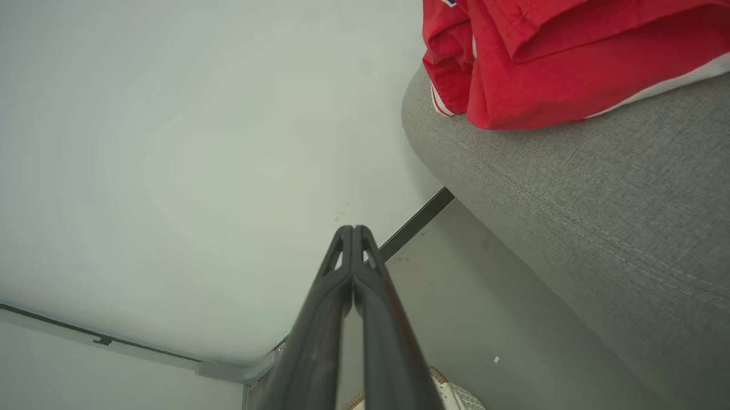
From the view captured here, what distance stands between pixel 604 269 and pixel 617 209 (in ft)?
0.126

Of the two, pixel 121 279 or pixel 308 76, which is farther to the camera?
pixel 121 279

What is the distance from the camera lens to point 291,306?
0.807 meters

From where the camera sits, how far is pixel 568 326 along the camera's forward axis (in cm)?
41.6

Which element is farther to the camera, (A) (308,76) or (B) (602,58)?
(A) (308,76)

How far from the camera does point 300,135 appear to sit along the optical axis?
0.535 meters

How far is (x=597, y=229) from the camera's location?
0.169m

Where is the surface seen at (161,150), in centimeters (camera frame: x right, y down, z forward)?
(-37.3, -14.2, 50.7)

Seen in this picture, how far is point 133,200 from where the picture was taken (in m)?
0.550

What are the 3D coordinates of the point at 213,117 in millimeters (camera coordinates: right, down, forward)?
(-268, -195, 490)

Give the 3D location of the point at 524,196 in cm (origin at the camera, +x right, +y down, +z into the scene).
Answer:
(12.7, -2.4, 22.1)

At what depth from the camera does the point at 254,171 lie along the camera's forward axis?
562 millimetres

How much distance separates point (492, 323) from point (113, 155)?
753mm

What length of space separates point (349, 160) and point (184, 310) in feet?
1.975

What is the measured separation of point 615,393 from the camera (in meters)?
0.346

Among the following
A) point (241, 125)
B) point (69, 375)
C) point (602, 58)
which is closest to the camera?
point (602, 58)

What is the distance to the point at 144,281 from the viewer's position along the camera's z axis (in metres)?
0.668

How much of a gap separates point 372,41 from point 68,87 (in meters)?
0.497

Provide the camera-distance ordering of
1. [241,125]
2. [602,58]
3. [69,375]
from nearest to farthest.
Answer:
[602,58]
[241,125]
[69,375]

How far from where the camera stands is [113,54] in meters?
0.412

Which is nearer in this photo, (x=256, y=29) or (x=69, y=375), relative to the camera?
(x=256, y=29)

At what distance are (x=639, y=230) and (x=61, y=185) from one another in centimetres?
81.5

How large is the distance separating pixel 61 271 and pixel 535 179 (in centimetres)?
92.6
